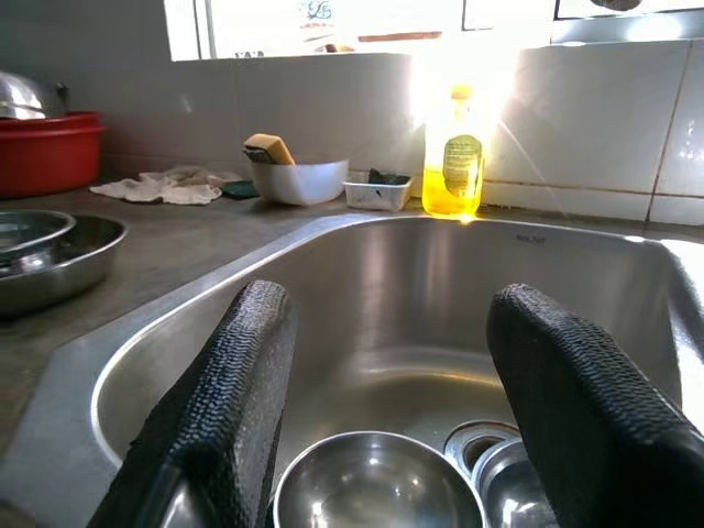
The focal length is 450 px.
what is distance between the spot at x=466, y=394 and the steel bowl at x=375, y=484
8.5 inches

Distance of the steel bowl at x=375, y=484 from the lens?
13.6 inches

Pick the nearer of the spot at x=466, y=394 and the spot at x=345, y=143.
the spot at x=466, y=394

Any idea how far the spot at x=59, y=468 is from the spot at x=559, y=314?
7.3 inches

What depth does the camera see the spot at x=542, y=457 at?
3.0 inches

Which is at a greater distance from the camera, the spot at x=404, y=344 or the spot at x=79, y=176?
the spot at x=79, y=176

